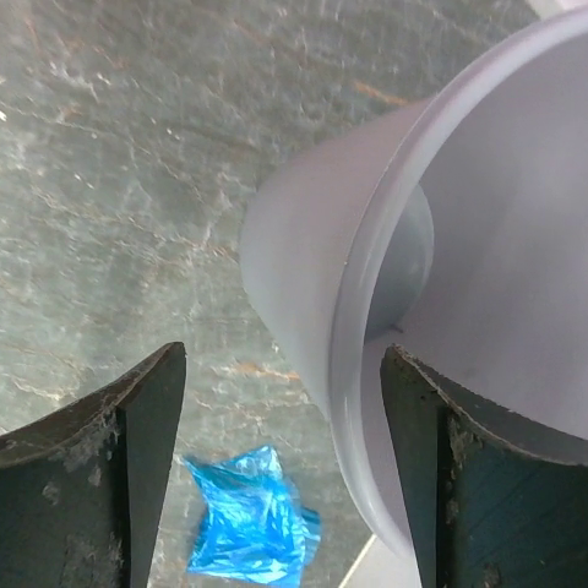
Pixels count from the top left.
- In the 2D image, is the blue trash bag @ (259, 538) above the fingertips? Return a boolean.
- false
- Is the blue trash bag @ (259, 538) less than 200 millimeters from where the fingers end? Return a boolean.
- false
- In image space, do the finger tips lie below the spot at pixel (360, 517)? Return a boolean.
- false
